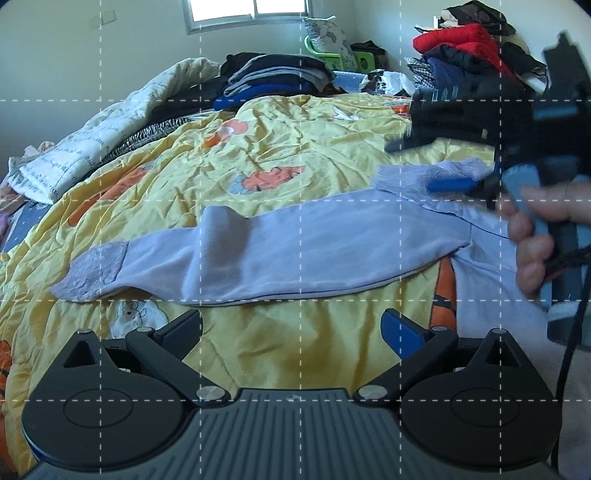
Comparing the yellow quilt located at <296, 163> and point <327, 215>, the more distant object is the yellow quilt located at <296, 163>.
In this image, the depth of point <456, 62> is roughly 1.052 m.
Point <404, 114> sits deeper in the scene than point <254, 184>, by 0.183 m.
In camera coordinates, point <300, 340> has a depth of 0.175 m.
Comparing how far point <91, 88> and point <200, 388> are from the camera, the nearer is point <200, 388>.
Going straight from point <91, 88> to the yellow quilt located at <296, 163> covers 1.826 m.
